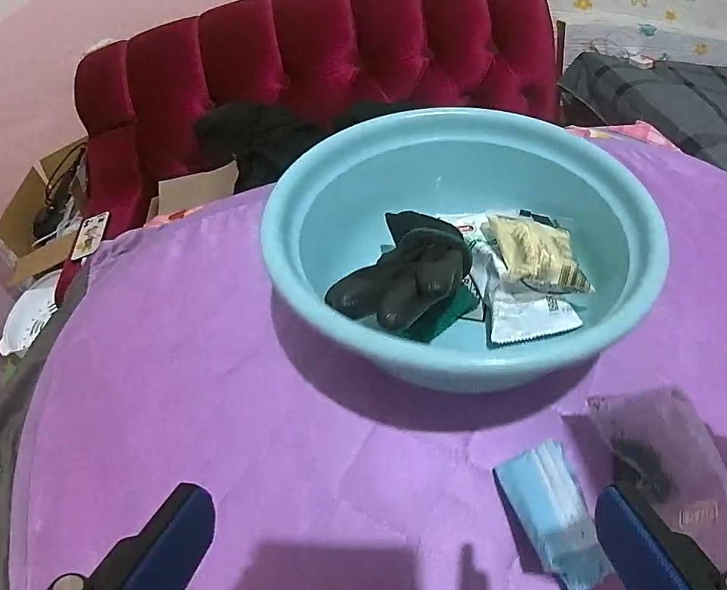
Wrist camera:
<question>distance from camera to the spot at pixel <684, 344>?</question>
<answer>Approx. 0.290 metres.</answer>
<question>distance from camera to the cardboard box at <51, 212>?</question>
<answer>Approx. 1.006 metres.</answer>
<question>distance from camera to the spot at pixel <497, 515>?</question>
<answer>Approx. 0.238 metres.</answer>
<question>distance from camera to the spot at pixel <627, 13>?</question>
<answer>Approx. 1.133 metres.</answer>
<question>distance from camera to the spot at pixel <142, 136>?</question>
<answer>Approx. 0.993 metres.</answer>
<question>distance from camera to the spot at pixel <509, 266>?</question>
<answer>Approx. 0.316 metres.</answer>
